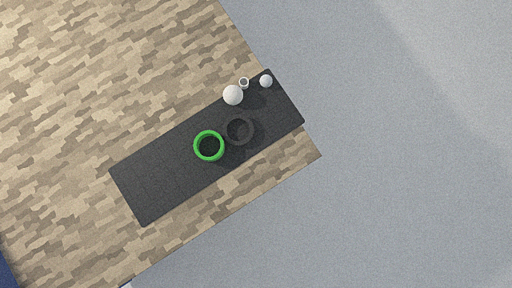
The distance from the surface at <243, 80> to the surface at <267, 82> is 0.086m.
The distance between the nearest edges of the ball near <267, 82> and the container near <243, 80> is 0.036m.
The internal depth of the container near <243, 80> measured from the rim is 0.030m.
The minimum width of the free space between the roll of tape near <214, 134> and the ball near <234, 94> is 0.103m.
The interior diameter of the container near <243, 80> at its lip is 0.026m.
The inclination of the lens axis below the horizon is 82°.
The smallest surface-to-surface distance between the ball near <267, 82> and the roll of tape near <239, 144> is 0.116m.
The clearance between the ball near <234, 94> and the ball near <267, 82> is 0.066m.
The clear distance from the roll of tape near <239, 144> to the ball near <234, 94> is 0.032m.
